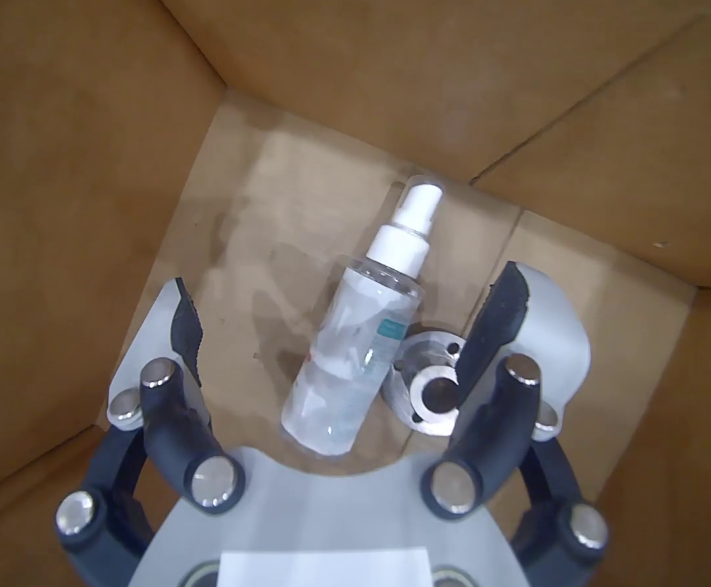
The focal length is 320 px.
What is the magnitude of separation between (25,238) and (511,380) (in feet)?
0.520

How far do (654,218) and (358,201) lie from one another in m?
0.128

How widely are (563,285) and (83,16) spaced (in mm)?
231

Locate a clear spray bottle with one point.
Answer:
(360, 354)

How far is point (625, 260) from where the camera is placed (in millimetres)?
168

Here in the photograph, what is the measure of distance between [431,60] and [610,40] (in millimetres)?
44

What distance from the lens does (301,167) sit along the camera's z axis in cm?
16.6

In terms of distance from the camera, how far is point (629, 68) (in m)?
0.064

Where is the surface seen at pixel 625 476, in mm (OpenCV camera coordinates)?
(148, 101, 173)

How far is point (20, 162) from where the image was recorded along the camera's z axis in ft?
0.283

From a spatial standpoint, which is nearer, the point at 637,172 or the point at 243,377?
the point at 637,172

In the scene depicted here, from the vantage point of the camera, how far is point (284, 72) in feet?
0.402

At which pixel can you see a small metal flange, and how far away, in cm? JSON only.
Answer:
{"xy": [428, 389], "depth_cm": 16.2}

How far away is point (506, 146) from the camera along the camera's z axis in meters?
0.114

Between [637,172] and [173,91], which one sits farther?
[173,91]

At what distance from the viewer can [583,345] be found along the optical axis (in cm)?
8.1

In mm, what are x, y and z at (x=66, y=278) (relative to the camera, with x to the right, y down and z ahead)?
(-122, -6, 123)

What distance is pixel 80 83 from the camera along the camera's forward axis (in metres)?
0.091

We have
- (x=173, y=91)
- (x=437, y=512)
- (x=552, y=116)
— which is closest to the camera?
(x=437, y=512)
